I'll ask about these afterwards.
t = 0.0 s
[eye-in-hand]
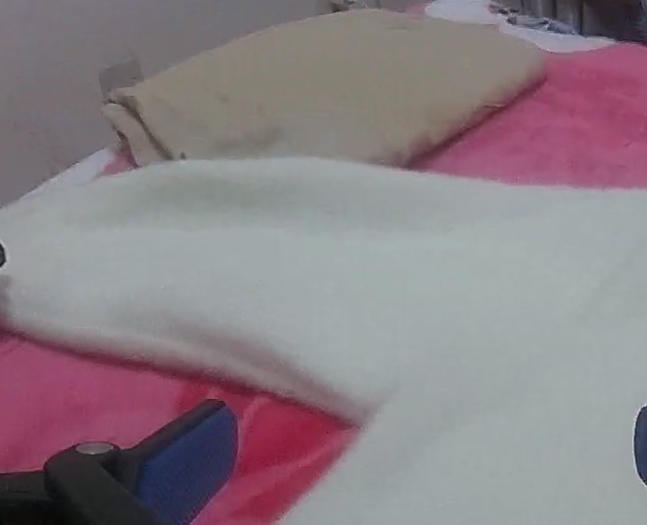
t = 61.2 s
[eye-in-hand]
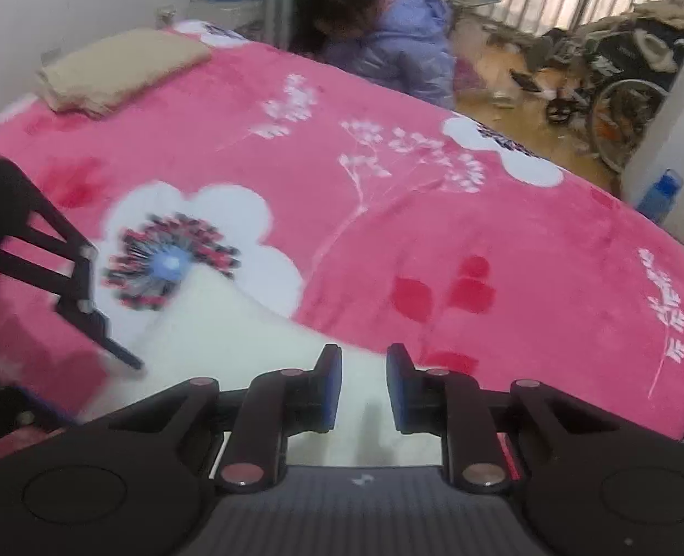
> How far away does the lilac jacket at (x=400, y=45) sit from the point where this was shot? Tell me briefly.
33.5 in.
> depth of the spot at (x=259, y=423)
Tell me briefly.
I'd estimate 3.0 in.
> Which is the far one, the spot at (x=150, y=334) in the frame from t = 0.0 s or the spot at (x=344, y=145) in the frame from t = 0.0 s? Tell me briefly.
Farther: the spot at (x=344, y=145) in the frame from t = 0.0 s
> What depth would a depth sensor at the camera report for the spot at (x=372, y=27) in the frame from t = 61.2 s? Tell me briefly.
32.9 in, roughly.
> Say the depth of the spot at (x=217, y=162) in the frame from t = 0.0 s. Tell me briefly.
Looks like 16.6 in.
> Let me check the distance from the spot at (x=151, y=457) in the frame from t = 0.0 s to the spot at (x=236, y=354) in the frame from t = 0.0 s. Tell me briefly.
They're about 8.8 in apart.
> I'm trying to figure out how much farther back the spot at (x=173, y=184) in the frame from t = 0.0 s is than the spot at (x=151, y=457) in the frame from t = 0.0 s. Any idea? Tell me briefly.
The spot at (x=173, y=184) in the frame from t = 0.0 s sits 12.6 in further back.
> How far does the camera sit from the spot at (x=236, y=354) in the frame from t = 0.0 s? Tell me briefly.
It's 12.8 in away.
